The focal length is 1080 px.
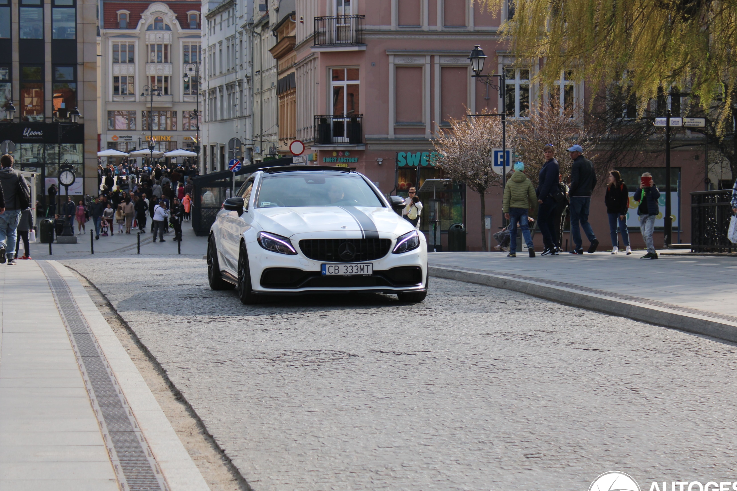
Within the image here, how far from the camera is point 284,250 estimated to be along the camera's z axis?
1148 cm

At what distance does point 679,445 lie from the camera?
5.50 metres

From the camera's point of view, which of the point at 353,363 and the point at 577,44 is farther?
the point at 577,44

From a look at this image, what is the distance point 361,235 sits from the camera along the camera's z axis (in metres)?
11.5

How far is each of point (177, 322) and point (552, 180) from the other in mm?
10172

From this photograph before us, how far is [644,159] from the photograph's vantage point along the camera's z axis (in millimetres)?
44456

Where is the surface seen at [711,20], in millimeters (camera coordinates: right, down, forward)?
(5678, -3728, 17821)

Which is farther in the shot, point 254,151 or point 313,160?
point 254,151

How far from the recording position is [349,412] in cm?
630

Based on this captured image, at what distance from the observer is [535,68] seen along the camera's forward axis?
22.7 m

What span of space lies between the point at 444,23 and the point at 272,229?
3625cm

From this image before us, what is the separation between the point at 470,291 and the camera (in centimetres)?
1368

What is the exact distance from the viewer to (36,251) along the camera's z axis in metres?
34.5

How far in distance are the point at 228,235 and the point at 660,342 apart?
585 centimetres

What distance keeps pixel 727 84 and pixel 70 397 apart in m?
16.8

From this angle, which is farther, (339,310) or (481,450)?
(339,310)

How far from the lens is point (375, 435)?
5.72 meters

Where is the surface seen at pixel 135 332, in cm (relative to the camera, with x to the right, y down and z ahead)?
(-216, 81, 1000)

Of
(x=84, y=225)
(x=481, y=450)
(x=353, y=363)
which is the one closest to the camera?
(x=481, y=450)

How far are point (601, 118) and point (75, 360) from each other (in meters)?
35.5

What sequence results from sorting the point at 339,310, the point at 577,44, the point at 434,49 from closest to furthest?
the point at 339,310, the point at 577,44, the point at 434,49

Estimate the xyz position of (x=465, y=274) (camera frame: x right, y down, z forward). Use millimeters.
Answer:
(1409, 426, 15686)

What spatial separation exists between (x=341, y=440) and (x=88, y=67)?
60602 millimetres
